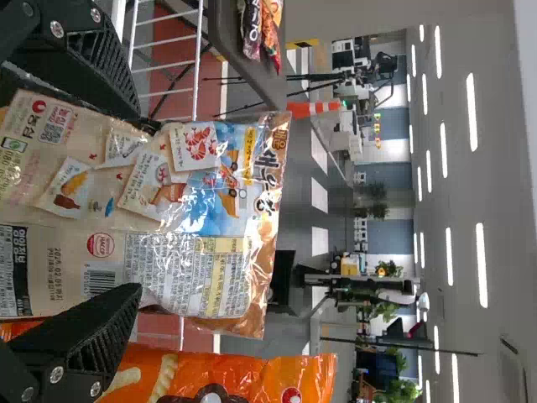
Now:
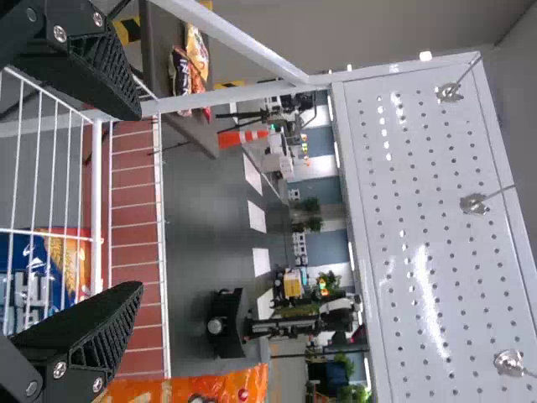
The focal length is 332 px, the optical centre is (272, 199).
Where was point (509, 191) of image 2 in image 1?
out of view
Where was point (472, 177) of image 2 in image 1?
out of view
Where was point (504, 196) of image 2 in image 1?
out of view
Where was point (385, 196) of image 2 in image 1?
out of view
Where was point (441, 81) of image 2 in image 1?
out of view
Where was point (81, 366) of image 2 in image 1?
on the gripper
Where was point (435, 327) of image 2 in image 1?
out of view
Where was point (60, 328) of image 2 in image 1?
on the gripper
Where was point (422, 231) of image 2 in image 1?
out of view
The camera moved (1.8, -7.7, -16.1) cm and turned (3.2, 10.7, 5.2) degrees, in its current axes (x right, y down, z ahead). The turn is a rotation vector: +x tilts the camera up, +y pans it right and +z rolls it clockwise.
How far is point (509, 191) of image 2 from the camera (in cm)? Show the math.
Same point in image 1: out of view, so can't triangulate
Depth ~ 37.1 cm
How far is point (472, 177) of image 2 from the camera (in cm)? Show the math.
Same point in image 1: out of view, so can't triangulate
Depth ~ 37.8 cm
